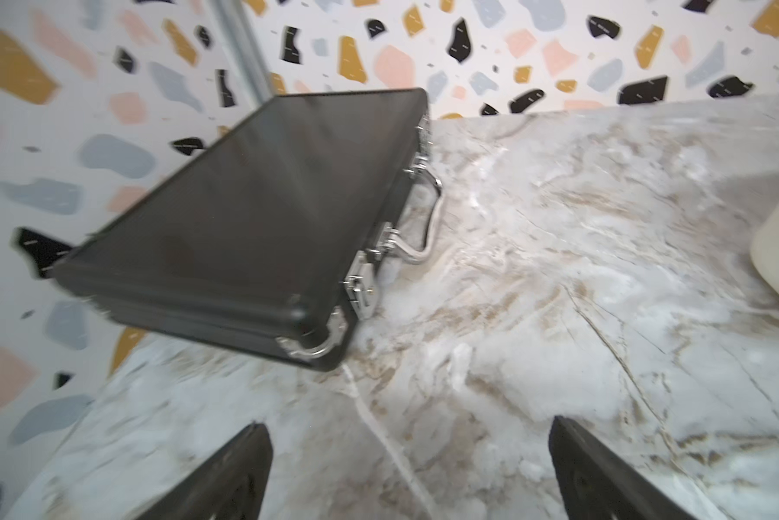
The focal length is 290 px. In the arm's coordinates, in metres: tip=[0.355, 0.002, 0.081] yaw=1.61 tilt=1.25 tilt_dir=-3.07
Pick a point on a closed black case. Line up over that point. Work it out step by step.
Closed black case: at (252, 210)
Going straight down, the gripper lands at: (427, 485)
Error right in the image: about -0.114 m
Error up in the image: about 0.145 m
Image right, in the arm's axes = (cos(yaw), sin(yaw)) = (cos(1.61), sin(1.61)) = (-0.039, 0.999)
Image up, in the arm's axes = (-sin(yaw), cos(yaw)) = (-0.999, -0.039)
Move = error right * image right + error up * image up = -0.114 * (-0.039, 0.999) + 0.145 * (-0.999, -0.039) = (-0.140, -0.120) m
Target = tip + move = (0.355, 0.002) + (-0.140, -0.120) = (0.215, -0.118) m
Length of the move = sqrt((-0.140)^2 + (-0.120)^2) = 0.184 m
Lined up before the move (within 0.02 m)? 0.184 >= 0.02, so no
